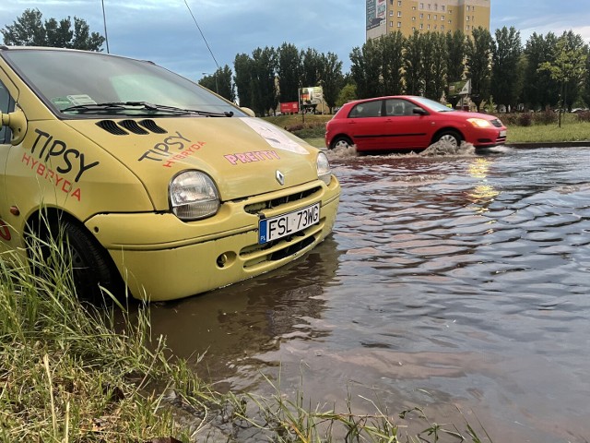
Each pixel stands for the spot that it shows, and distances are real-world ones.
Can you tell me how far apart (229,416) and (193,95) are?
2.86 m

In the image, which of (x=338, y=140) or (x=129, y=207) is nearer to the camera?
(x=129, y=207)

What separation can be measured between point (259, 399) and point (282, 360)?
0.33 meters

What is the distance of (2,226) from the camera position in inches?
115

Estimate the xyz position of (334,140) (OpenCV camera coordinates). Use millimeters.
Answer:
(968, -1992, 12414)

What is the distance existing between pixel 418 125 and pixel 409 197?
580 cm

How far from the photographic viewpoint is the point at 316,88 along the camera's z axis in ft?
192

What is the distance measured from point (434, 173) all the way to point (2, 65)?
20.1ft

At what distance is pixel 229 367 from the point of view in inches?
82.0

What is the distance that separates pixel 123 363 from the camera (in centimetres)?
198

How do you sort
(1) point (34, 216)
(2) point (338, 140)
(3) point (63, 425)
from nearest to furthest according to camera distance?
(3) point (63, 425) → (1) point (34, 216) → (2) point (338, 140)

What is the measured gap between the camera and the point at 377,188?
657cm

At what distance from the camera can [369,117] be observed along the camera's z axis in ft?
38.8

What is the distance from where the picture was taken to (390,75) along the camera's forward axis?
52062mm

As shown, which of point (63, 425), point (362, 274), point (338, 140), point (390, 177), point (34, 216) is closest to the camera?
point (63, 425)

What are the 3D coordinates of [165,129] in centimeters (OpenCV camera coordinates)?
(-76, -54, 294)

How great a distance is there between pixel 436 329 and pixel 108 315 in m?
1.61

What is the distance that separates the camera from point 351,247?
3.81m

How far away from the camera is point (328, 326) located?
96.2 inches

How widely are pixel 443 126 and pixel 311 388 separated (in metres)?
9.79

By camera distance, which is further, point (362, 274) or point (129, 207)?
point (362, 274)

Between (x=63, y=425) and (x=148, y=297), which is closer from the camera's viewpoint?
(x=63, y=425)

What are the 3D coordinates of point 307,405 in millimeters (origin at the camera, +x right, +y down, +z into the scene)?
(44, 644, 1761)
